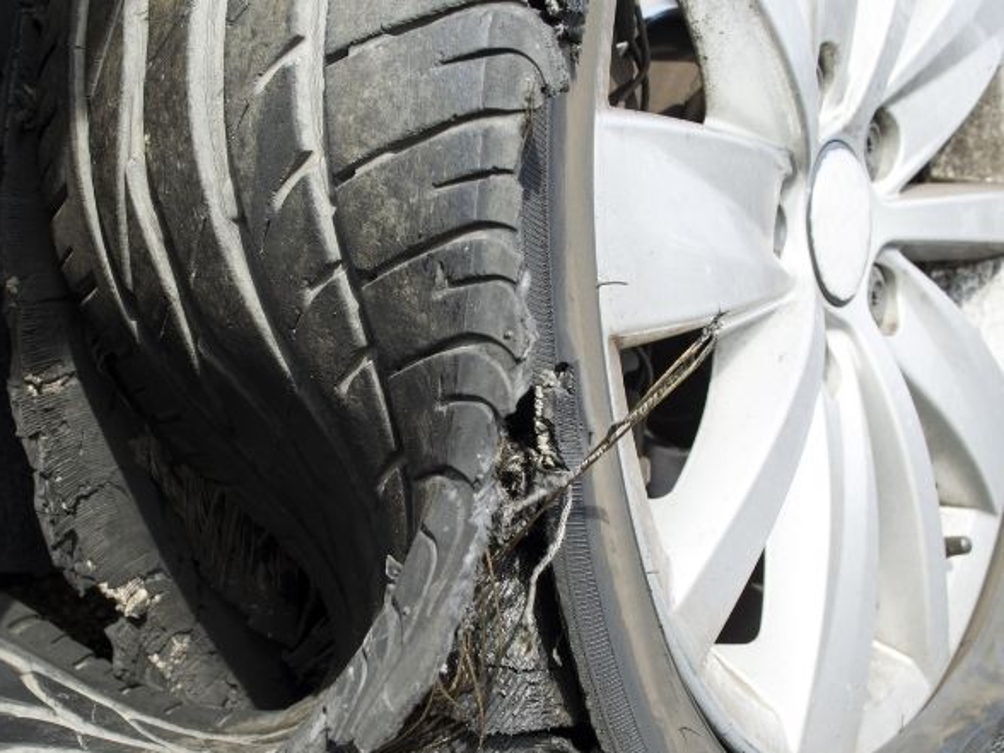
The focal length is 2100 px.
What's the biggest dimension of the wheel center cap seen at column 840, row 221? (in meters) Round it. close to 0.07 meters
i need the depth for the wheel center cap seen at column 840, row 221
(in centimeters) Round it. It's 87 centimeters away.
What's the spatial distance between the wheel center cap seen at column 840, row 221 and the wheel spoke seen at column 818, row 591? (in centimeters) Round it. Approximately 15 centimeters.
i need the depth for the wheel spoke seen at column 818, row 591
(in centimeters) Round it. Around 84 centimeters.
